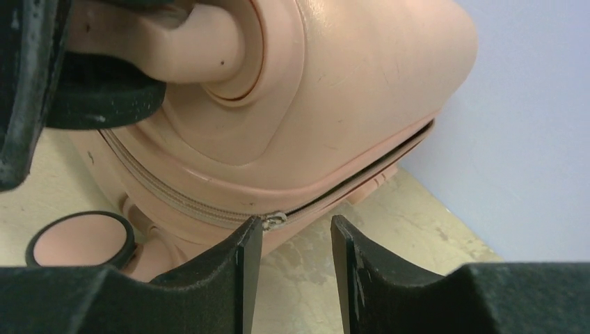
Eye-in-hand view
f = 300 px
The photo places the spot at x=343, y=88 at a depth of 132 mm.
The distance from the camera to the spot at x=253, y=278 is 115 mm.
The depth of the spot at x=522, y=156 is 417 mm.
In this image, the depth of the spot at x=220, y=69 is roughly 102 mm.
